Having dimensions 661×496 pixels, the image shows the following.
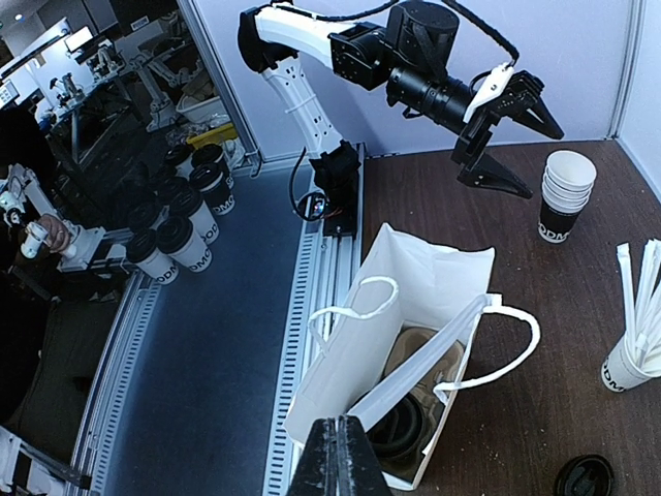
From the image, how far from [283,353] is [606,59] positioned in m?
0.989

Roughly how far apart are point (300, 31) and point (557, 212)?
19.48 inches

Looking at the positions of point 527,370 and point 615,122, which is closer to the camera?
point 527,370

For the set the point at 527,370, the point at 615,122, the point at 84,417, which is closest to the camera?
the point at 527,370

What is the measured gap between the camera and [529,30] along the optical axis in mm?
596

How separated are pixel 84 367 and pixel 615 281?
1.145 meters

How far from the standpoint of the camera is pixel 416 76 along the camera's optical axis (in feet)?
1.143

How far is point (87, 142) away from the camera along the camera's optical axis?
314.7 cm

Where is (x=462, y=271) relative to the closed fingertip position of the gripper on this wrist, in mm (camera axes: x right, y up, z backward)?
(118, 30, -226)

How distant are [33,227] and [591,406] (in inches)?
39.81

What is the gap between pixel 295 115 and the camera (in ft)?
1.965

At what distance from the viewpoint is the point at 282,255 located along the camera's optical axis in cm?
71.1

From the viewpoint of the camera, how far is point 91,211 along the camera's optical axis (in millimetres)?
2511

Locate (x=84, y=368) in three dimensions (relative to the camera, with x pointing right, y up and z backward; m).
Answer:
(-0.607, -0.296, -0.660)

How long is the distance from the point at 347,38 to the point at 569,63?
0.636m

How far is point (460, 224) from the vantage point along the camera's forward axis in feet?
2.147

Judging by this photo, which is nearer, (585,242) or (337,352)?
(337,352)

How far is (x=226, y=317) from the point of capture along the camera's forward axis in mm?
643

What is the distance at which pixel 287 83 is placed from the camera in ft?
1.830

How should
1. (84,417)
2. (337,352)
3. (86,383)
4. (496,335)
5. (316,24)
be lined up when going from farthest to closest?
1. (86,383)
2. (84,417)
3. (496,335)
4. (316,24)
5. (337,352)

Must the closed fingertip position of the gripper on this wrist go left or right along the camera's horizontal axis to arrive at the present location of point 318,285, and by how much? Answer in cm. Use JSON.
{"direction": "left", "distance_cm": 3.3}

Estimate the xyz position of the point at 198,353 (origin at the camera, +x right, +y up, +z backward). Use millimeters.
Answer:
(-256, -203, -603)

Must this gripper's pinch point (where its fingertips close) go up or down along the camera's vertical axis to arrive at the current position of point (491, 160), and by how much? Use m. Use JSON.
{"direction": "up", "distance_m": 0.143}

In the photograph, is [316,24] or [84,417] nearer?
[316,24]

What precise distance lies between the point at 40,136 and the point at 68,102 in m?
1.193

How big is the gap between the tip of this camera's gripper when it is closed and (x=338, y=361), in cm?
21.7

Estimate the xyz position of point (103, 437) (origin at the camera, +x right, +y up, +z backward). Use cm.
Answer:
(-46.1, -38.1, -51.8)
